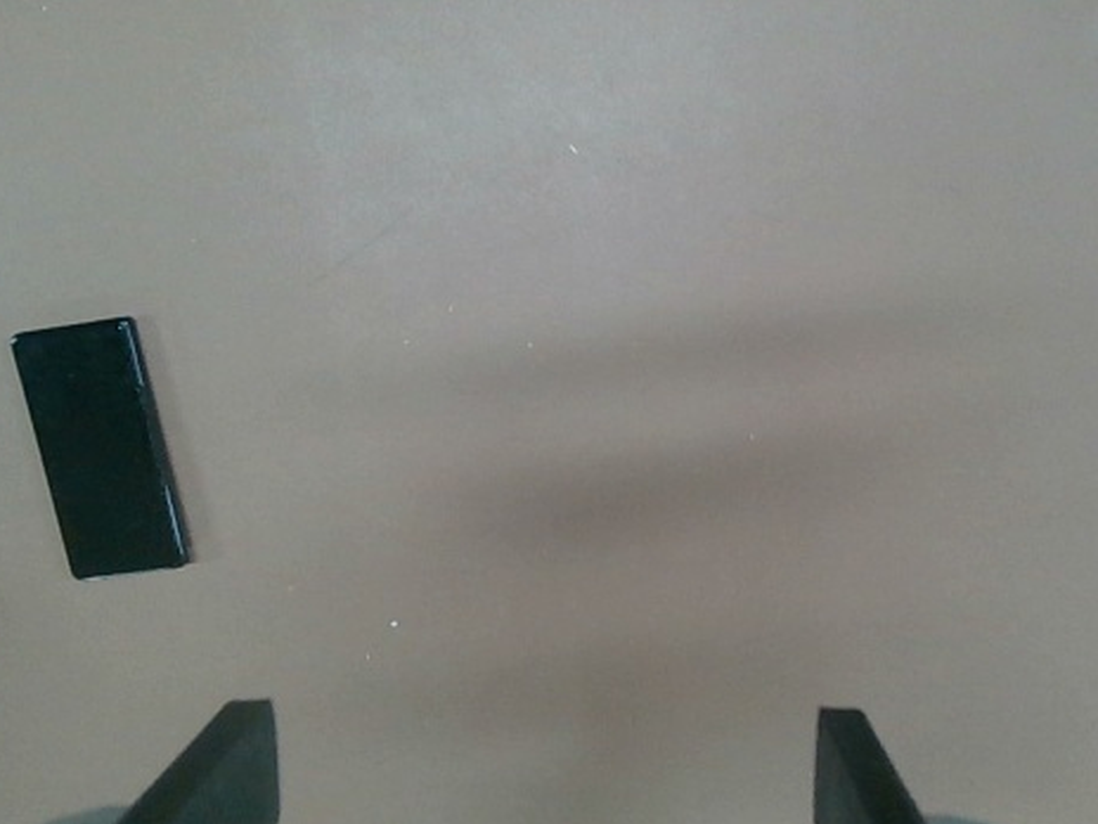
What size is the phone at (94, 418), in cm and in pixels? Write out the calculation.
Real size ≈ 15.7 cm
Edges: (71, 326), (132, 572)
Size in the image = √((132 - 71)² + (572 - 326)²) = 253 px
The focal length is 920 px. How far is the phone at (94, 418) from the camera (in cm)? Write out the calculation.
Distance = focal length · real size / size in the image = 920 · 15.7 / 253 = 57.1 cm
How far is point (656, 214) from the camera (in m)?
0.539
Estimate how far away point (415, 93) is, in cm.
52.4
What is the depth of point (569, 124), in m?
0.528
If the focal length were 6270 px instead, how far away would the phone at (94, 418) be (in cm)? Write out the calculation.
Distance = focal length · real size / size in the image = 6270 · 15.7 / 253 = 389.1 cm
